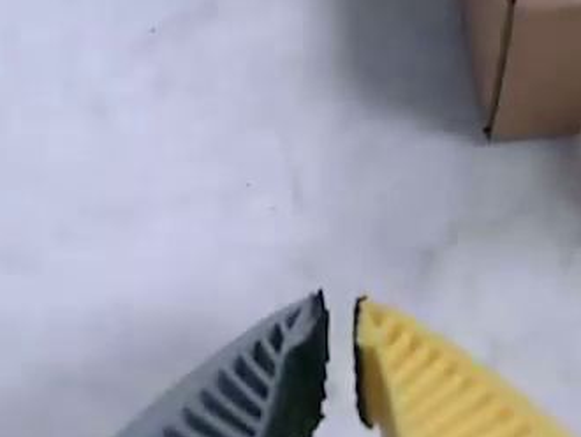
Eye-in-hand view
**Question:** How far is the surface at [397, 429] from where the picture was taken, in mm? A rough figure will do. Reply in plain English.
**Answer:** It's about 101 mm away.

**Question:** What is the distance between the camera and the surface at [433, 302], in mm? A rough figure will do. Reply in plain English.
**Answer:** About 168 mm from the camera.

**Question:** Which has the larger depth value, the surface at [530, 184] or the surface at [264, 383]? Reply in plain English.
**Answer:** The surface at [530, 184] is further.

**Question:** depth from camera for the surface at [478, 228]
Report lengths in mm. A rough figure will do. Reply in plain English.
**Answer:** 173 mm from the camera.

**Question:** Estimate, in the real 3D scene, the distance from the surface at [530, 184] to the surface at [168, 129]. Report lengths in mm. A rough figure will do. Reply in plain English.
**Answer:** About 86 mm.

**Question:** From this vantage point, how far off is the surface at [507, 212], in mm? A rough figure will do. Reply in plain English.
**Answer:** It's 174 mm away.

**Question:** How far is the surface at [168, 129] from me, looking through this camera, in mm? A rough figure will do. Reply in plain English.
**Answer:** 191 mm from the camera.

